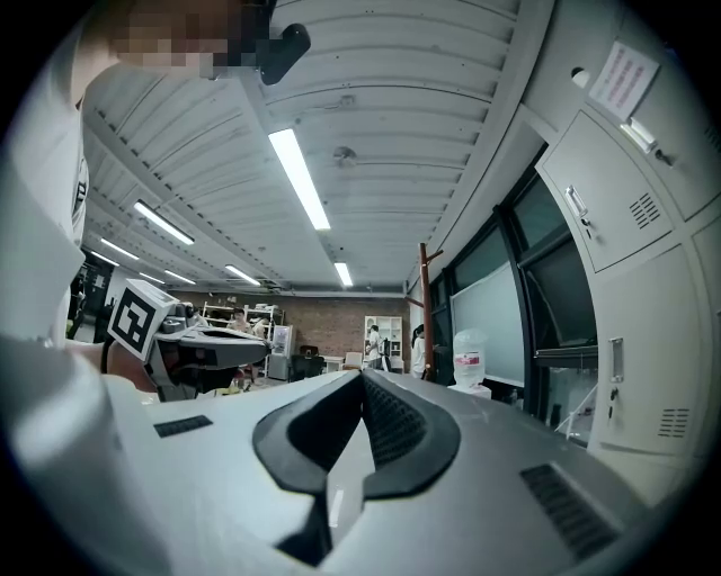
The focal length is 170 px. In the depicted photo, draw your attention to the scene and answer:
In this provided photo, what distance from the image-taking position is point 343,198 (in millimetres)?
2002

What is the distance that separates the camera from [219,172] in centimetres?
143.4

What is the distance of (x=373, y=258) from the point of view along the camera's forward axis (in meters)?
3.55

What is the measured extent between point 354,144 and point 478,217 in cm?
159.3

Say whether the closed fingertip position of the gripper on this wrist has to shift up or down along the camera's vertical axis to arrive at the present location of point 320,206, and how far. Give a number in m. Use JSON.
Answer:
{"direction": "up", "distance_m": 0.887}

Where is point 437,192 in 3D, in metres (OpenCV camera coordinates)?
(0.912, -1.137, 1.817)

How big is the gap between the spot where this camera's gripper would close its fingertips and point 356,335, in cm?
488.6

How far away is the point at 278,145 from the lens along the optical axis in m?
0.99

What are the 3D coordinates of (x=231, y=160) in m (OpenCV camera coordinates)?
(-1.426, -1.378, 1.323)

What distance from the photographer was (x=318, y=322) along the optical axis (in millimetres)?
4937

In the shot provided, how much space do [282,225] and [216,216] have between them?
115.9 cm

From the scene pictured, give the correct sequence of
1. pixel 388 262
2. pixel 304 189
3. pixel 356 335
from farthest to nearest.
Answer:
pixel 356 335 > pixel 388 262 > pixel 304 189

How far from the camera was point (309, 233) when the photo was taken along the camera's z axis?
2.70 metres

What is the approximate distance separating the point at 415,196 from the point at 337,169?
0.98m

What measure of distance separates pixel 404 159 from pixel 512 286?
5.537 feet

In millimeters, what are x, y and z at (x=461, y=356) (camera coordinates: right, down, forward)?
(836, 590, 1265)

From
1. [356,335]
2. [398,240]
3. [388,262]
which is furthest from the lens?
[356,335]

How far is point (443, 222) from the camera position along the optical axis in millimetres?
2224

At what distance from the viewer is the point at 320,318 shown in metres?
4.96

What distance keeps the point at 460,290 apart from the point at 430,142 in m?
2.31

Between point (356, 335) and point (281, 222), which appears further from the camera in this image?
point (356, 335)

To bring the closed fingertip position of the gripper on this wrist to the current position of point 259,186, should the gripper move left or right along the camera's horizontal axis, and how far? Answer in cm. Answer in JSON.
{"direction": "left", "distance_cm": 126.3}

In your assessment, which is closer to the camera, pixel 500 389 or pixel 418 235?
pixel 500 389

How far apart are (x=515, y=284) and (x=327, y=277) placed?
4146 mm

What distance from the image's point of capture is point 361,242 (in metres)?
2.98

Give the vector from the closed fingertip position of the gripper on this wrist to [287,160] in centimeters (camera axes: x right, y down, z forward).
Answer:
(-59.4, -107.2, 101.6)

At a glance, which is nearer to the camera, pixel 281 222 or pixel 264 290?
pixel 281 222
